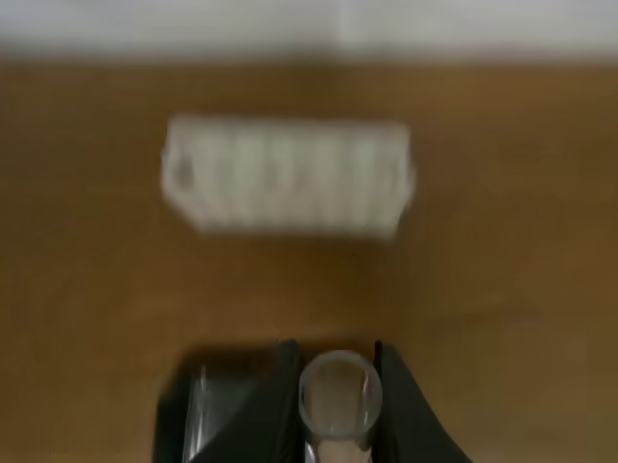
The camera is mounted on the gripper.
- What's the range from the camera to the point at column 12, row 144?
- Depth: 417 mm.
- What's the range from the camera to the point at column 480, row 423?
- Depth: 321 mm.
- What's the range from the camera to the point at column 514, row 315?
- Depth: 341 mm.
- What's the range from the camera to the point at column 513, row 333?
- Depth: 337 mm.
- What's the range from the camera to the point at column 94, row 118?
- Depth: 419 mm.
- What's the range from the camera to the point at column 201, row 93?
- Depth: 419 mm.
